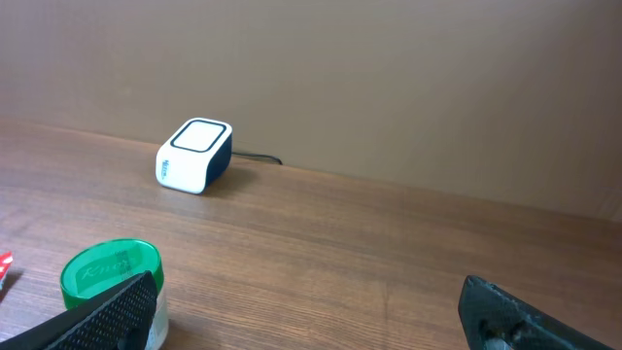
> How far left or right of the fingertips is the small round container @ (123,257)?
Left 14.1 centimetres.
> What's the approach distance from the fingertips to the small round container?
11.8 centimetres.
